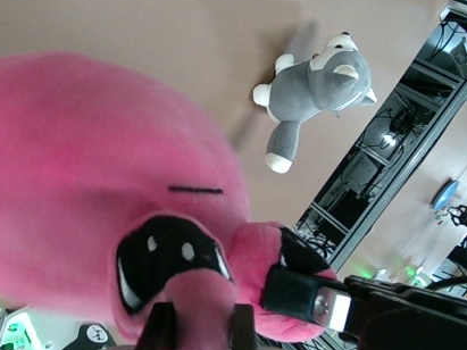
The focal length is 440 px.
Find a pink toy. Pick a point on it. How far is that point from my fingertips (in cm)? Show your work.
Where the fingertips would meet: pixel (203, 345), depth ≈ 16.4 cm
Pink toy: pixel (59, 180), depth ≈ 20.3 cm
Ahead = object depth - fingertip depth = 20.3 - 16.4 = 3.9 cm
Right of the fingertips ≈ -6.9 cm
Down from the fingertips ≈ -6.2 cm
Total distance = √(ahead² + right² + down²) = √(3.9² + (-6.9)² + (-6.2)²) = 10.1 cm
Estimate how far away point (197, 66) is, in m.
0.685
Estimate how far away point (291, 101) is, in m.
0.786
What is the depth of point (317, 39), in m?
0.850
